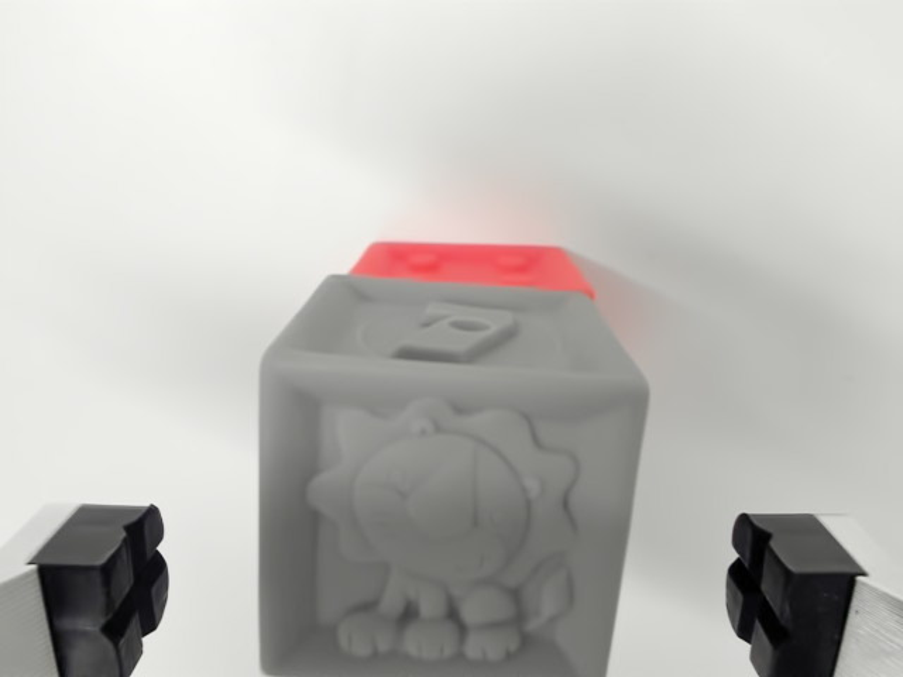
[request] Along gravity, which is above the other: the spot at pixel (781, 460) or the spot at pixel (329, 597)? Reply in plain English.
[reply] It's the spot at pixel (329, 597).
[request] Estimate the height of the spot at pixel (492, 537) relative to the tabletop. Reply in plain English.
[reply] Its height is 10.5 cm.
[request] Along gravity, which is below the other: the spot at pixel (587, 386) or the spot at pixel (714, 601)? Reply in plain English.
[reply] It's the spot at pixel (714, 601).
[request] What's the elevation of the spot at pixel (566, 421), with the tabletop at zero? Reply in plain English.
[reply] Its height is 10.4 cm.
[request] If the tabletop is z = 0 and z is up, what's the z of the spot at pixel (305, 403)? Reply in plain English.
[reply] It's 10.4 cm up.
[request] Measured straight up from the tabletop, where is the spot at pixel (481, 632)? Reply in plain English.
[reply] Its height is 10.5 cm.
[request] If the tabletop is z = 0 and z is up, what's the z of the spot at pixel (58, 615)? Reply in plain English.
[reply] It's 12.2 cm up.
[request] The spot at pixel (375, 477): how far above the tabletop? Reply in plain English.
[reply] Its height is 10.4 cm.
